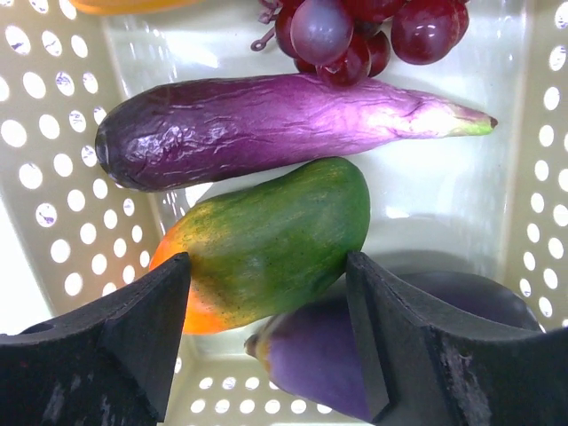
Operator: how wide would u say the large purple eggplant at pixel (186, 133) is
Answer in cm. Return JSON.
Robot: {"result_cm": 3.4}
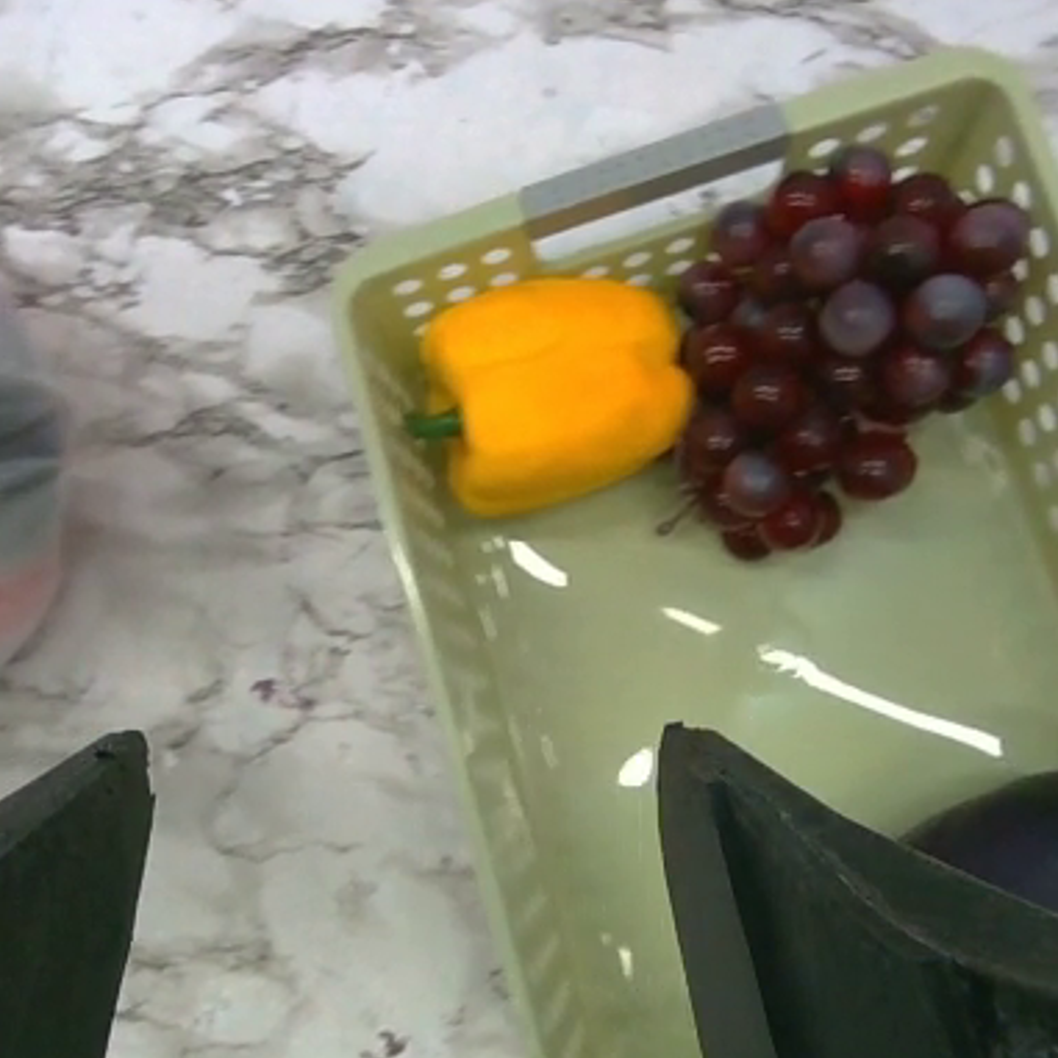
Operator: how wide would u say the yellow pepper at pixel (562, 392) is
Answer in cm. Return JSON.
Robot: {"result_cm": 8.8}
